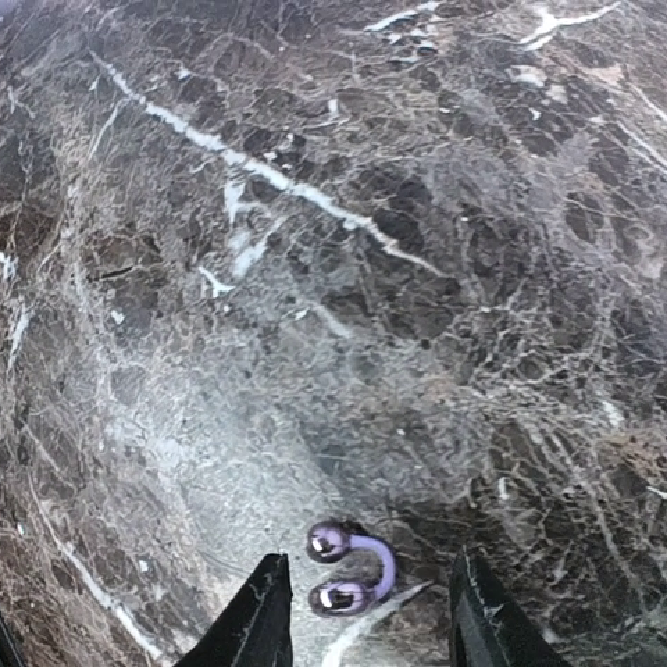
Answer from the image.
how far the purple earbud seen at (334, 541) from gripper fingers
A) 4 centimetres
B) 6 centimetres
A
